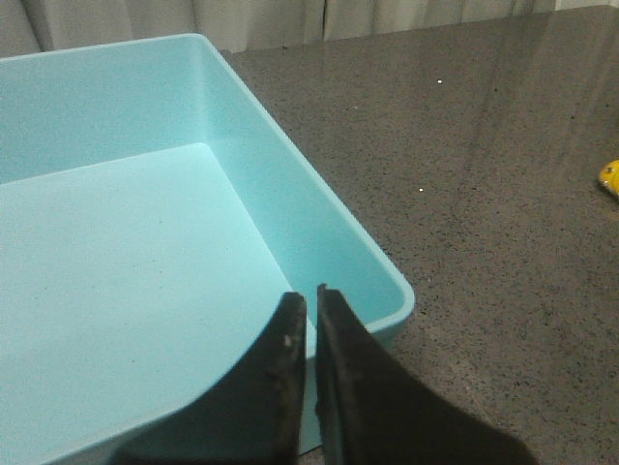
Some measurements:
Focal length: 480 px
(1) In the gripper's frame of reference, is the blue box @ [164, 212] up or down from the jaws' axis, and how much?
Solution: The gripper should go 5.8 centimetres down.
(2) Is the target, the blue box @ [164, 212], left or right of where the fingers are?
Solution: left
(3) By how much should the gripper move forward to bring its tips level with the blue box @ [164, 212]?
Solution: Around 25.3 centimetres to go.
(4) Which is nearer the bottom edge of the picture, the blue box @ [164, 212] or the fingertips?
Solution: The fingertips are closer to the bottom edge than the blue box @ [164, 212].
